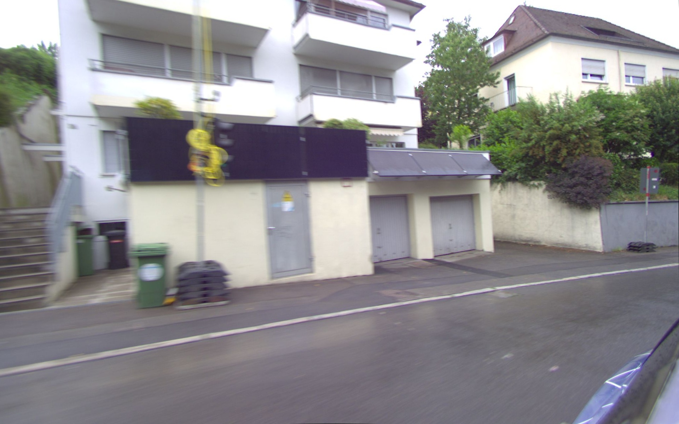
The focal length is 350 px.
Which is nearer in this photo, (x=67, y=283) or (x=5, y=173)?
(x=67, y=283)

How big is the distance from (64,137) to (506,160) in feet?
53.8

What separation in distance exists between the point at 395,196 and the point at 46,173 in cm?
1593

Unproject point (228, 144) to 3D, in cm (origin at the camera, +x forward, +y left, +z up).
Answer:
(630, 191, 110)

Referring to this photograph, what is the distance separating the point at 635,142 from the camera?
14.1 metres

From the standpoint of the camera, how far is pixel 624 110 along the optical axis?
46.6 feet

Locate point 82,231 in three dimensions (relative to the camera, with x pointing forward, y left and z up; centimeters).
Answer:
(929, 668, -59)

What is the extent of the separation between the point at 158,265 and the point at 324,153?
4.10m

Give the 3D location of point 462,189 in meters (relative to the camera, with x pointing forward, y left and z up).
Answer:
(12.25, -4.44, 0.64)

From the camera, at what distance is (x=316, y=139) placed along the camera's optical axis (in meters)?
8.06

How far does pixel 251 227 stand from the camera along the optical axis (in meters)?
7.41

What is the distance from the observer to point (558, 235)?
46.0 feet

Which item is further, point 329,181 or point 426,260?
point 426,260

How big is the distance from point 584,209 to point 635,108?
4574 millimetres

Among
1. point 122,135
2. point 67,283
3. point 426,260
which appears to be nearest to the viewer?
point 122,135

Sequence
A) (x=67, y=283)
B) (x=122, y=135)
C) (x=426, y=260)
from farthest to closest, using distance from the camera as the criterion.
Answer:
(x=426, y=260) > (x=67, y=283) > (x=122, y=135)

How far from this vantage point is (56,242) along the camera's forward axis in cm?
660

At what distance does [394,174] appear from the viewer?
9.94m

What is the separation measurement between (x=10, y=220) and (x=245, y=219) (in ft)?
17.6

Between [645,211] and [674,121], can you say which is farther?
[674,121]

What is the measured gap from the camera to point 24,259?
6.73 m

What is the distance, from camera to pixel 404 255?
11.3m

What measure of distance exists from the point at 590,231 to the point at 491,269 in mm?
6501
